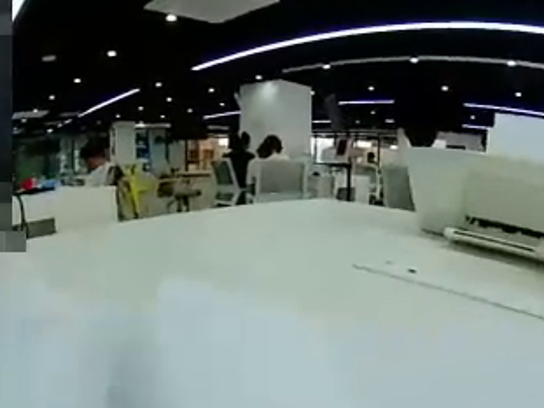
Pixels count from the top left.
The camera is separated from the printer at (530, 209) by 501 millimetres.
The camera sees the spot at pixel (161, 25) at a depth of 4034 millimetres.
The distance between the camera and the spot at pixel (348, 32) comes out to 4148 millimetres.
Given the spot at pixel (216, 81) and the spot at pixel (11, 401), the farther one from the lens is the spot at pixel (216, 81).
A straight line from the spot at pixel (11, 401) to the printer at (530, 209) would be 677 millimetres long.
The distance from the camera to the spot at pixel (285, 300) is 269 millimetres.
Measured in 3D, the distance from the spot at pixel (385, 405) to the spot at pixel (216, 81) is 6219 millimetres.
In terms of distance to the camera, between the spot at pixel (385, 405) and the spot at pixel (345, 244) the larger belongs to the spot at pixel (345, 244).
